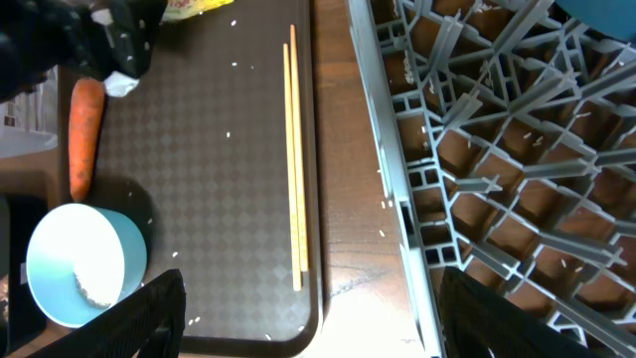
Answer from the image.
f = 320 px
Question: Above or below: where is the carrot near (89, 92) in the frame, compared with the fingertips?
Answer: above

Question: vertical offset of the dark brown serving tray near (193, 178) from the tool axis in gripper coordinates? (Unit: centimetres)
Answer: 7.1 centimetres down

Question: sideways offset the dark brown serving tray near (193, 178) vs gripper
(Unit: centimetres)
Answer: 13.0 centimetres to the left

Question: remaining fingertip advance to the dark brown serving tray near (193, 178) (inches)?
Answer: 9.2 inches

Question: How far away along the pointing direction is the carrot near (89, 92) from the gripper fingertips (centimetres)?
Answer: 28.1 centimetres

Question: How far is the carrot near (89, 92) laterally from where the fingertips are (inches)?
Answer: 9.7 inches to the left

